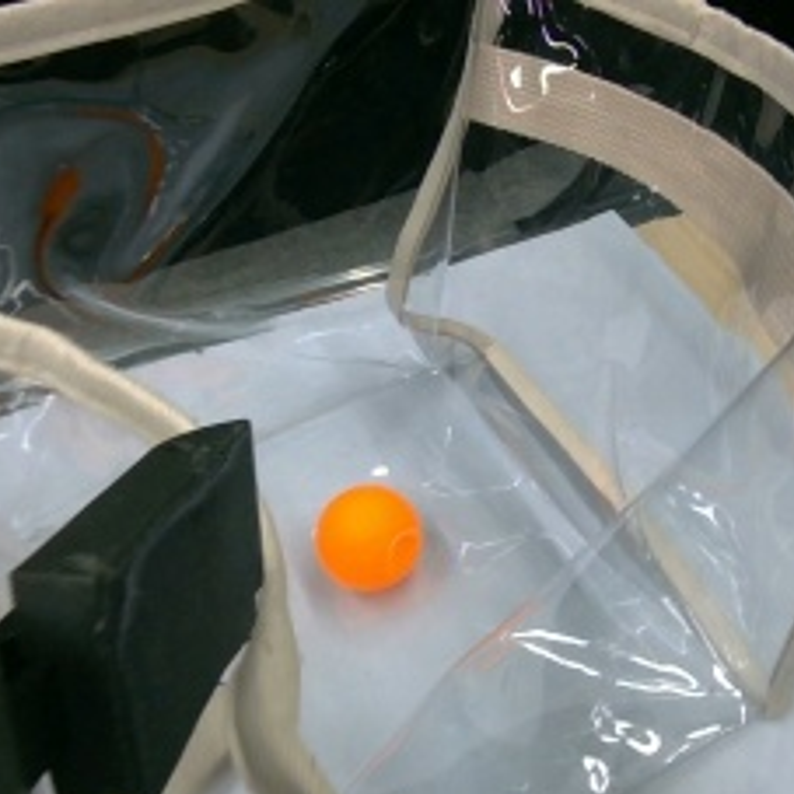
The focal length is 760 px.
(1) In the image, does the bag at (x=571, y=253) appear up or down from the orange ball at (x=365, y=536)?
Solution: up
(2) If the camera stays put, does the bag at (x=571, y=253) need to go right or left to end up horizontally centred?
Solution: left
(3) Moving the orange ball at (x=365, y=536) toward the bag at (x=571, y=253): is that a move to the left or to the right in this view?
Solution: right
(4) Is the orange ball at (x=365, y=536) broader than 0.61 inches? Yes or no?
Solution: yes
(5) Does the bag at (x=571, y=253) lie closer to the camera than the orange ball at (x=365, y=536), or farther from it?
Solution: farther
